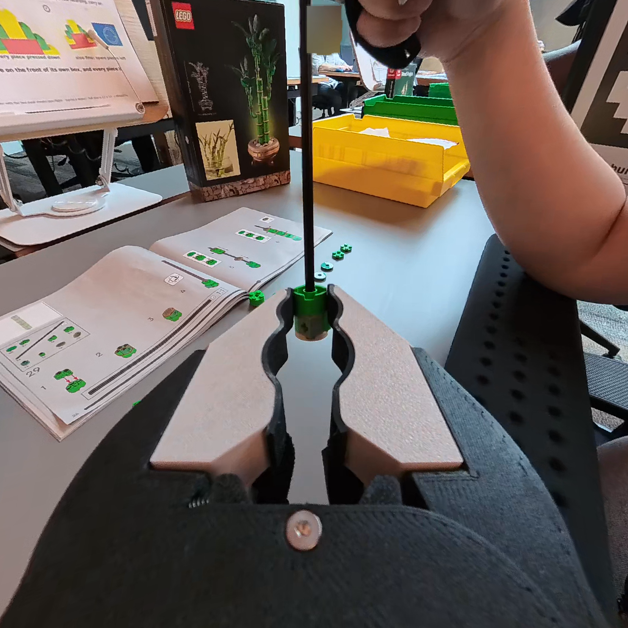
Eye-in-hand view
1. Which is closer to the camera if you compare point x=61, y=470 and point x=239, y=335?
Point x=239, y=335
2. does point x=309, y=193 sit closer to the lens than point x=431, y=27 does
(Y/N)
Y
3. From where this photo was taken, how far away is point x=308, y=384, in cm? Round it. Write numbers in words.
Twenty-five centimetres
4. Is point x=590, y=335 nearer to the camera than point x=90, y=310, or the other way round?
Point x=90, y=310
